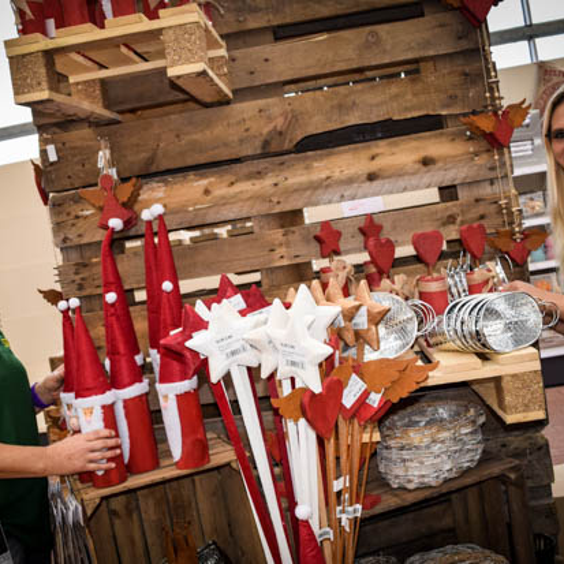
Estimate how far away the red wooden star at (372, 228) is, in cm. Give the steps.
Opposite edges: (365, 215), (379, 237)
Actual span ≈ 9.3 cm
Span in pixels = √((379 − 365)² + (237 − 215)²) = 26 px
Focal length ≈ 590 px
Distance from the camera = focal length × actual span ÷ span in pixels = 590 × 9.3 ÷ 26 = 211.0 cm
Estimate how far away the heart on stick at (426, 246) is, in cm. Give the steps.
Opposite edges: (429, 230), (429, 268)
Actual span ≈ 12.4 cm
Span in pixels = 268 − 230 = 38 px
Distance from the camera = focal length × actual span ÷ span in pixels = 590 × 12.4 ÷ 38 = 192.5 cm
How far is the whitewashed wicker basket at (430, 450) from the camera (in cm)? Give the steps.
Opposite edges: (377, 445), (484, 445)
Actual span ≈ 32.2 cm
Span in pixels = 484 − 377 = 107 px
Distance from the camera = focal length × actual span ÷ span in pixels = 590 × 32.2 ÷ 107 = 177.6 cm
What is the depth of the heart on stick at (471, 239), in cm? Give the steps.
Opposite edges: (475, 222), (475, 260)
Actual span ≈ 12.6 cm
Span in pixels = 260 − 222 = 38 px
Distance from the camera = focal length × actual span ÷ span in pixels = 590 × 12.6 ÷ 38 = 195.6 cm
